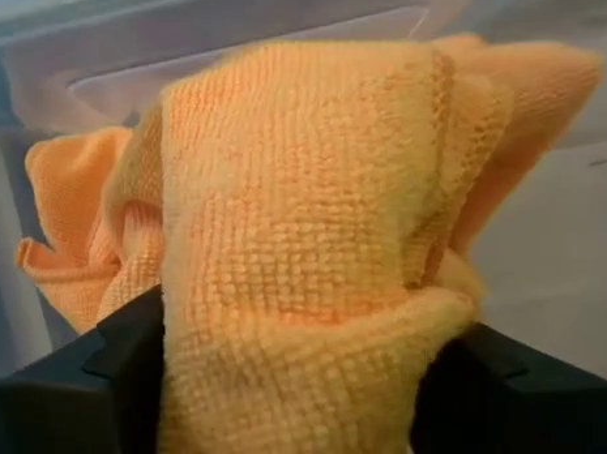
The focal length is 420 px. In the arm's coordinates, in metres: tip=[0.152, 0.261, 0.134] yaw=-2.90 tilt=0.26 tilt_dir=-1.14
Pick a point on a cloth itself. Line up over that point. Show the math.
Cloth itself: at (299, 191)
Where the gripper would land: (284, 296)
Offset right in the picture ≈ 0.002 m
Offset up in the picture ≈ 0.028 m
Picture right, in the arm's axes = (cos(yaw), sin(yaw)) = (cos(-2.90), sin(-2.90)) = (-0.971, -0.239)
Picture up, in the arm's axes = (-sin(yaw), cos(yaw)) = (0.239, -0.971)
Move = offset right · picture right + offset up · picture up = 0.002 · (-0.971, -0.239) + 0.028 · (0.239, -0.971) = (0.005, -0.028) m
Goal = tip + move = (0.152, 0.261) + (0.005, -0.028) = (0.157, 0.233) m
Length of the move = √(0.005² + (-0.028)²) = 0.028 m
Lined up before moving (within 0.02 m)? 0.028 ≥ 0.02, so no
